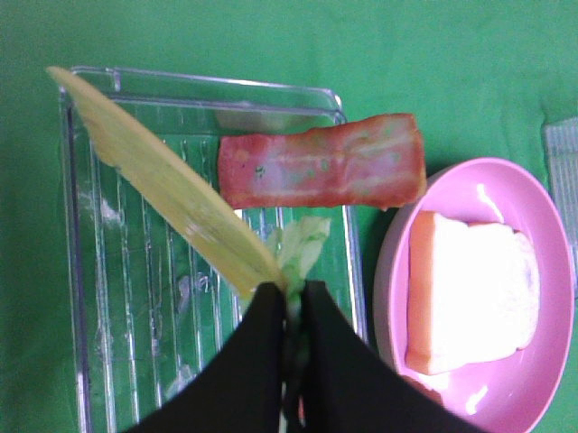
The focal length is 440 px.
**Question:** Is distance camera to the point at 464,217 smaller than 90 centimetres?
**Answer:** Yes.

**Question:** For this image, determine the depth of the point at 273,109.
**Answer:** About 21.5 centimetres.

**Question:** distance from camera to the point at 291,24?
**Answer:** About 28.2 centimetres.

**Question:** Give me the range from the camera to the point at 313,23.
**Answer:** About 29.2 centimetres.

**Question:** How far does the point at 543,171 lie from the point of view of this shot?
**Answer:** About 42.0 centimetres.

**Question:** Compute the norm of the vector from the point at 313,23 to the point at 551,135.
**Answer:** About 27.7 centimetres.

